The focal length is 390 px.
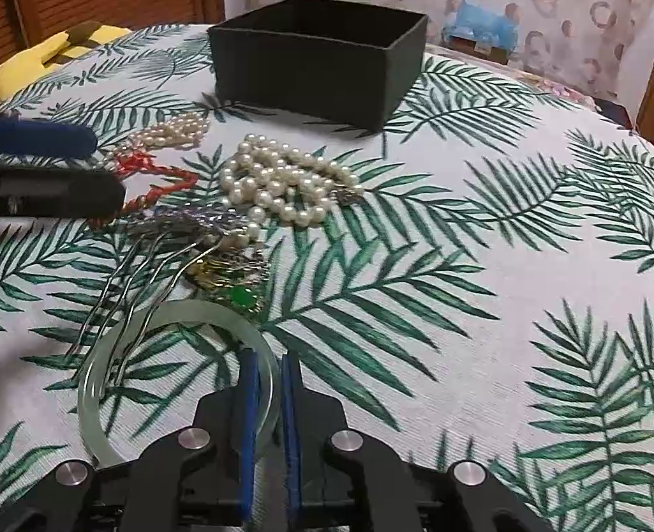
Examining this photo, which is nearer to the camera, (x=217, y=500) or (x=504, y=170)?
(x=217, y=500)

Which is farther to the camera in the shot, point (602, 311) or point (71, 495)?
point (602, 311)

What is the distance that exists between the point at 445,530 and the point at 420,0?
87.34 inches

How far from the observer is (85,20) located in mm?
762

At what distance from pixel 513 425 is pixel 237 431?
9.7 cm

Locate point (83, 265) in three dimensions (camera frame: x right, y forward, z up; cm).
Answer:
(-11.2, 15.8, 0.0)

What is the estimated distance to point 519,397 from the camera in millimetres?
128

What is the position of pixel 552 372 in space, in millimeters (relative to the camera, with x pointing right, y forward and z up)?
(92, 135, -41)

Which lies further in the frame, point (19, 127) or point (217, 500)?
point (19, 127)

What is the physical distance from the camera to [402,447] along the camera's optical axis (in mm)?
116

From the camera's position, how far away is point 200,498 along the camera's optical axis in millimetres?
63

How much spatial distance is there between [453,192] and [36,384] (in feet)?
0.71

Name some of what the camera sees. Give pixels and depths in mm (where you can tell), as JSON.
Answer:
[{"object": "green pendant", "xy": [244, 298], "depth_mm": 146}, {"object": "pale green jade bangle", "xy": [177, 384]}, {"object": "yellow plush", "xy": [49, 52], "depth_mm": 535}]

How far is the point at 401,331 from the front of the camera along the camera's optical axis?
14.6 cm

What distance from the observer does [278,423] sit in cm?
12.0

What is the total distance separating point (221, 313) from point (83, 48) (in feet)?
2.54

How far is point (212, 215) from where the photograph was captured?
16.4cm

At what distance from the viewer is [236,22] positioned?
248 millimetres
